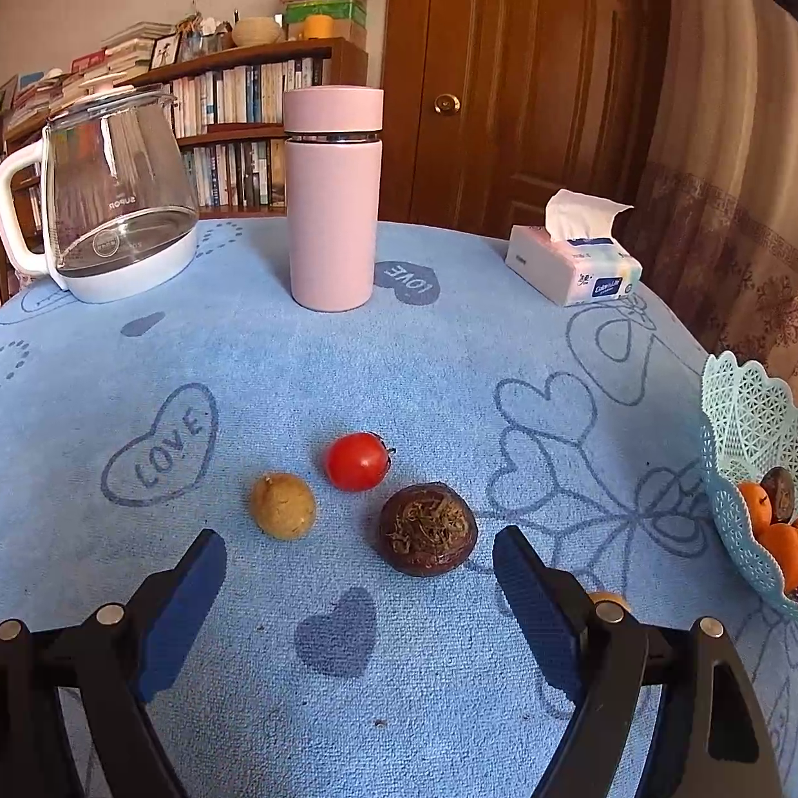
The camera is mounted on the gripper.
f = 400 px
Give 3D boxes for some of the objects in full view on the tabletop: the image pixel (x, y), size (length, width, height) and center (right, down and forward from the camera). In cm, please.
- dark brown mushroom: [425, 529], [3.7, 3.3, 2.1], [1.1, 5.3, 15.0] cm
- small brown potato: [283, 505], [2.4, 2.2, 2.1], [-4.6, 4.5, 14.9] cm
- red cherry tomato: [354, 462], [2.7, 2.0, 2.1], [-1.8, 2.9, 17.0] cm

